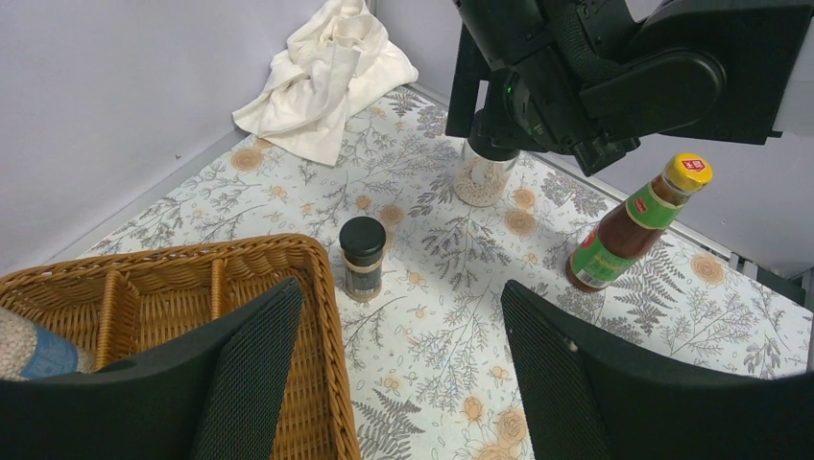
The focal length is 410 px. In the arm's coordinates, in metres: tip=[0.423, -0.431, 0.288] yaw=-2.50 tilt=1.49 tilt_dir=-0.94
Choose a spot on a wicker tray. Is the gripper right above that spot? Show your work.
Wicker tray: at (120, 302)
Going straight down, the gripper lands at: (373, 428)
Offset right in the picture: about -0.232 m
Offset up in the picture: about 0.090 m
Picture right, in the arm's axes = (cos(yaw), sin(yaw)) = (cos(-2.50), sin(-2.50)) = (-0.801, -0.598)
Picture up, in the arm's axes = (-sin(yaw), cos(yaw)) = (0.598, -0.801)
Move = offset right * picture right + offset up * picture up = -0.232 * (-0.801, -0.598) + 0.090 * (0.598, -0.801) = (0.240, 0.067) m
New position = tip + move = (0.423, -0.431) + (0.240, 0.067) = (0.663, -0.364) m
Distance to move = sqrt(0.240^2 + 0.067^2) = 0.249 m
Lined up (within 0.02 m)? 0.249 >= 0.02, so no
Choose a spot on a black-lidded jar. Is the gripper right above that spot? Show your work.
Black-lidded jar: at (363, 235)
Going straight down, the gripper lands at: (373, 428)
Offset right in the picture: about -0.020 m
Offset up in the picture: about 0.137 m
Picture right, in the arm's axes = (cos(yaw), sin(yaw)) = (cos(-2.50), sin(-2.50)) = (-0.801, -0.598)
Picture up, in the arm's axes = (-sin(yaw), cos(yaw)) = (0.598, -0.801)
Move = offset right * picture right + offset up * picture up = -0.020 * (-0.801, -0.598) + 0.137 * (0.598, -0.801) = (0.098, -0.098) m
New position = tip + move = (0.423, -0.431) + (0.098, -0.098) = (0.521, -0.529) m
Distance to move = sqrt(0.098^2 + (-0.098)^2) = 0.139 m
Lined up (within 0.02 m)? 0.139 >= 0.02, so no
